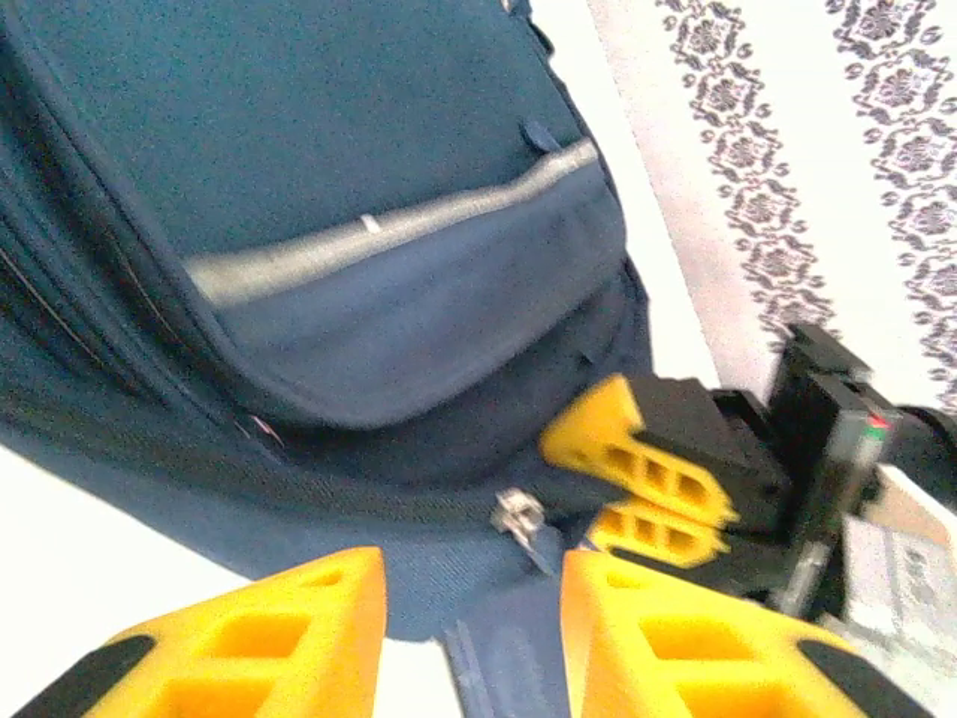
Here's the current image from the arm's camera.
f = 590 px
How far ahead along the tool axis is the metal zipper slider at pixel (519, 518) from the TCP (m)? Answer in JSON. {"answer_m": 0.046}
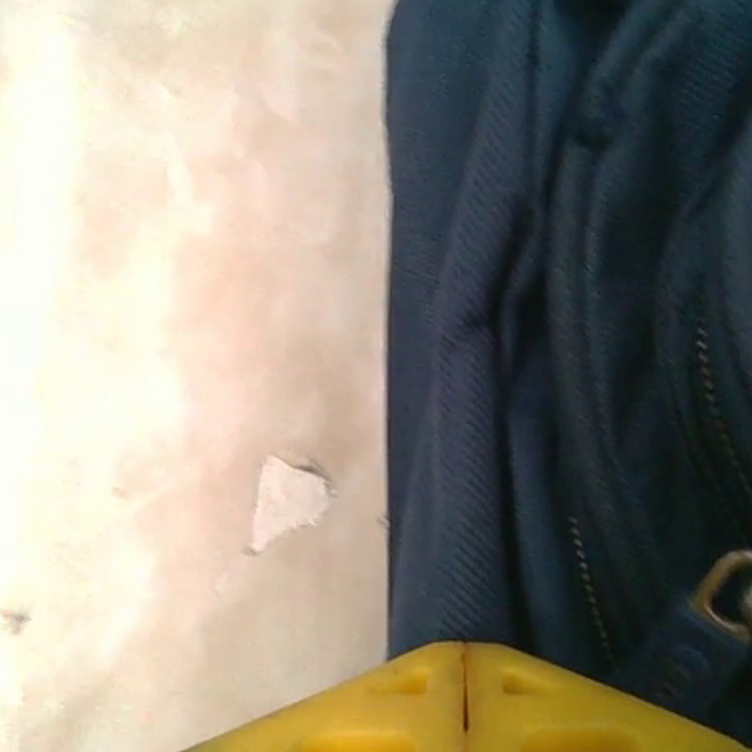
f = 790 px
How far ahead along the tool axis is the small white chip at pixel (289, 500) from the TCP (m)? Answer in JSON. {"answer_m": 0.042}
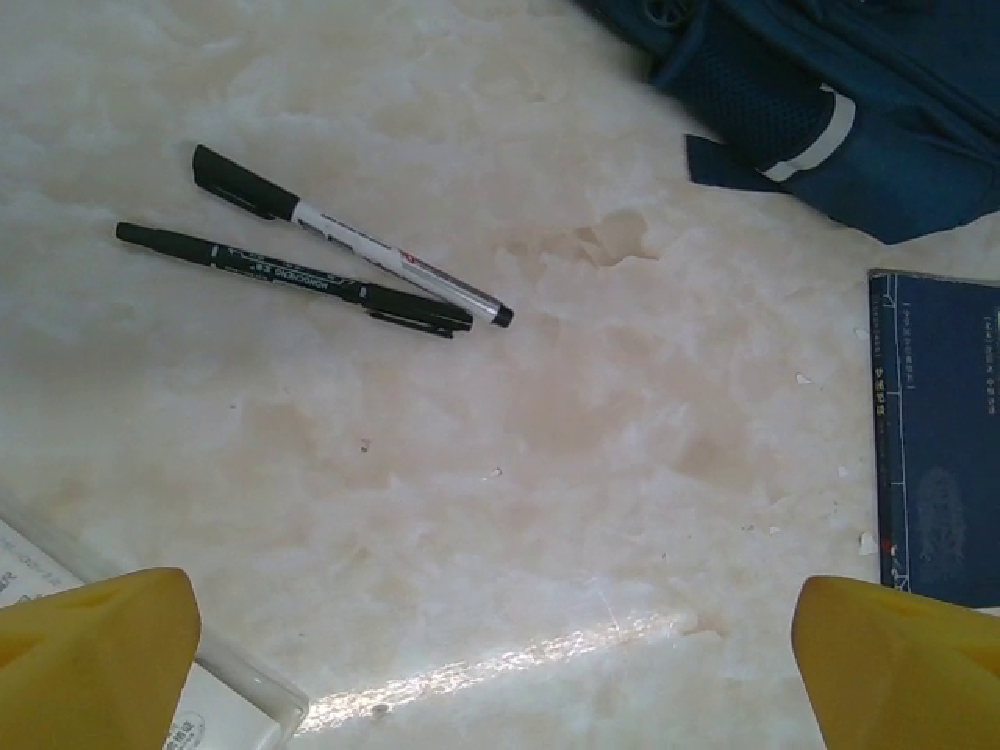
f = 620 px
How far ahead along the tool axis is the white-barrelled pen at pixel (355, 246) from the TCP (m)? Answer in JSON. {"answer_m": 0.184}
